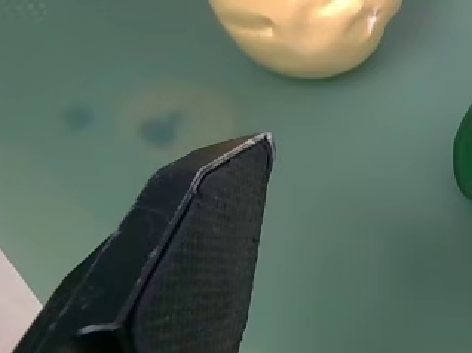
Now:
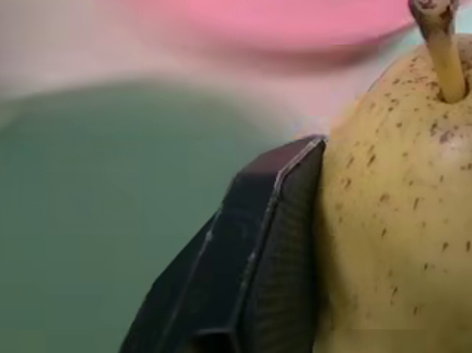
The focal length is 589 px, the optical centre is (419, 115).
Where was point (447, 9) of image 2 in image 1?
moved
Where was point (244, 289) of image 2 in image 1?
on the gripper
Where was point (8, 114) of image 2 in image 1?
out of view
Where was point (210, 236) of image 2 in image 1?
on the gripper
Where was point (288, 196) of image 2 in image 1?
on the gripper
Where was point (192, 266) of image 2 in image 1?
on the gripper
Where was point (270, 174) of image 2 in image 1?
on the gripper
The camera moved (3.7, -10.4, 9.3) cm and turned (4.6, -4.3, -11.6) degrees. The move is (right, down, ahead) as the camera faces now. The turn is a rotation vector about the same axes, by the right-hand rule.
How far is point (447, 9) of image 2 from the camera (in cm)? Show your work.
Same point in image 1: it moved, so can't triangulate
Depth ~ 7.9 cm
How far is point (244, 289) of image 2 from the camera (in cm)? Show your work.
Same point in image 1: it moves with the camera, so can't triangulate
Depth ~ 6.1 cm
